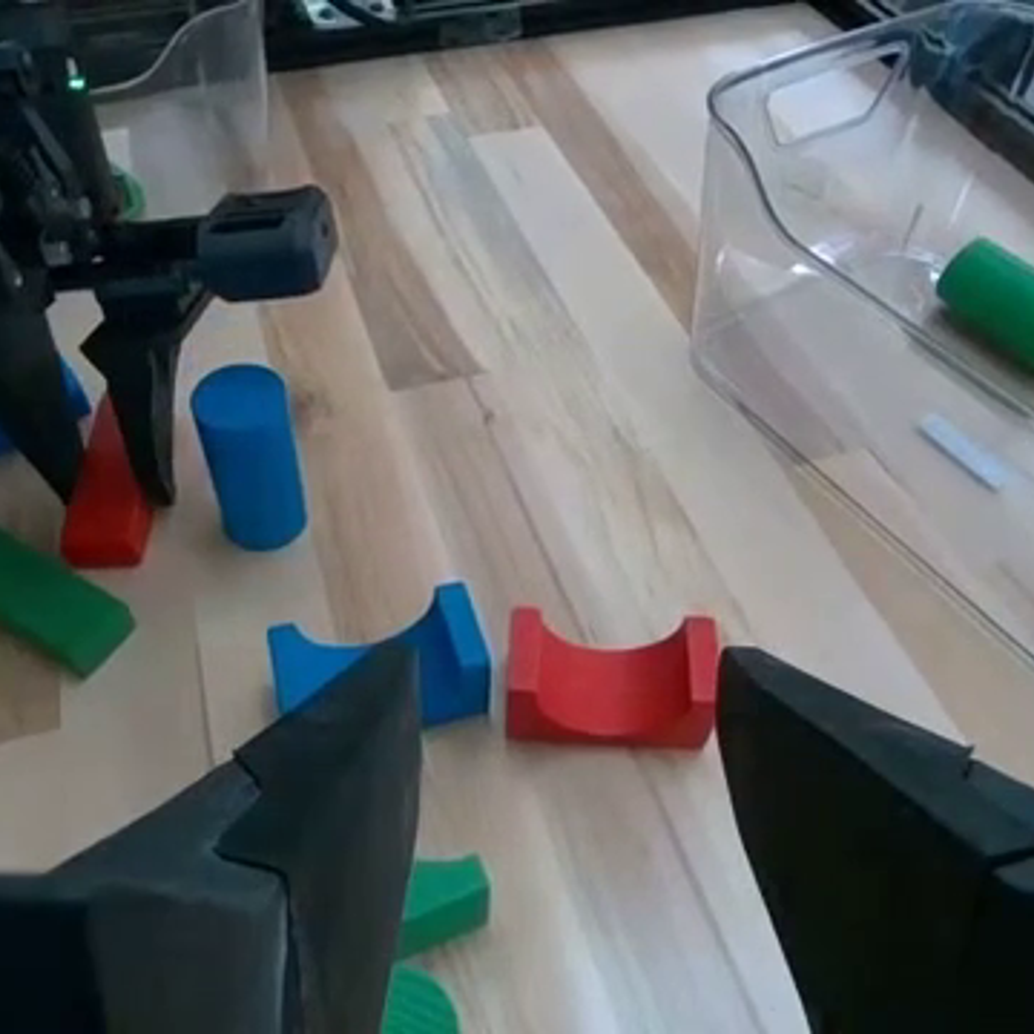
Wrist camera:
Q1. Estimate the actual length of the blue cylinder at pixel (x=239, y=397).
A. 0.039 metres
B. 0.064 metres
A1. B. 0.064 metres

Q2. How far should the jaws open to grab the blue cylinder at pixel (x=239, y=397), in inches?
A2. 1.1 inches

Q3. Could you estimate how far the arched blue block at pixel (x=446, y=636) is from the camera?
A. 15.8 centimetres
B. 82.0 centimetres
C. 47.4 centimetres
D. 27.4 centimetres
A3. D. 27.4 centimetres

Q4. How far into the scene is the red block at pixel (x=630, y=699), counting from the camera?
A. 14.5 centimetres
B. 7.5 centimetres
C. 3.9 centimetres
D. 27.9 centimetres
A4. D. 27.9 centimetres

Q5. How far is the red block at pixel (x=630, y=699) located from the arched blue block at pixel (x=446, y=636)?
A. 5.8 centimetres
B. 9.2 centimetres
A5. A. 5.8 centimetres

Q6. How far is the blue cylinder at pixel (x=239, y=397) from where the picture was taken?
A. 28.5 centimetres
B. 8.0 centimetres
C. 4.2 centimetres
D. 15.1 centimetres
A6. A. 28.5 centimetres

